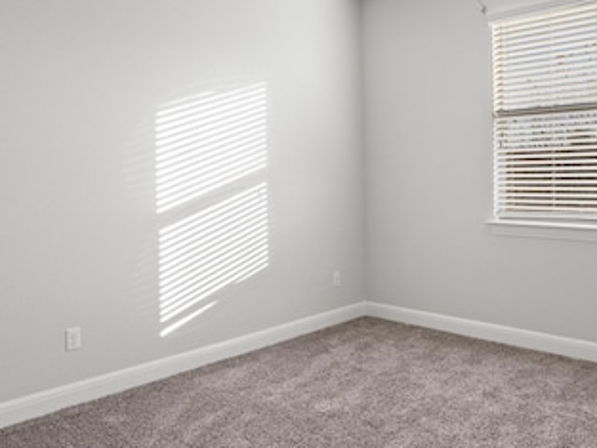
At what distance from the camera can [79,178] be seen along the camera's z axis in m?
3.43

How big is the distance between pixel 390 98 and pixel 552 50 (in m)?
1.35

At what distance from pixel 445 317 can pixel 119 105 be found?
263cm

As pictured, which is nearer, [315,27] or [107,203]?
[107,203]

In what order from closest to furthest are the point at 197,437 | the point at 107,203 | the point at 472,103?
the point at 197,437 → the point at 107,203 → the point at 472,103

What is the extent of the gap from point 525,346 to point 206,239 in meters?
2.17

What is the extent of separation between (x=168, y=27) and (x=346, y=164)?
176 cm

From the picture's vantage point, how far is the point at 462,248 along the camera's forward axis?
14.2ft

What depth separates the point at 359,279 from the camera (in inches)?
198

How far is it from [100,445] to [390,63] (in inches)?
125

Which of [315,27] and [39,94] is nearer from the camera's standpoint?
[39,94]

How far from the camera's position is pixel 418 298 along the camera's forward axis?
467 cm

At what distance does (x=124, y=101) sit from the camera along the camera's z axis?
3567 mm

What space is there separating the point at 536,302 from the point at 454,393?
102 cm

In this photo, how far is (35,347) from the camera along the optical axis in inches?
132

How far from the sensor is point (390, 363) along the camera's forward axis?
3.85 meters

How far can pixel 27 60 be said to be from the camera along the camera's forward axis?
10.5 feet

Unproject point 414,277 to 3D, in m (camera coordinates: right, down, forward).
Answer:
(0.90, 0.40, 4.68)

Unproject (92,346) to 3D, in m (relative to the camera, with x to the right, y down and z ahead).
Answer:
(-1.07, 0.63, 3.55)

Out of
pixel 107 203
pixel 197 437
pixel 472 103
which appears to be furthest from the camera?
pixel 472 103

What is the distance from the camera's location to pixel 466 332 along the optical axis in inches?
171

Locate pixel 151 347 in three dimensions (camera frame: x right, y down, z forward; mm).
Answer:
(-817, 694, 3779)
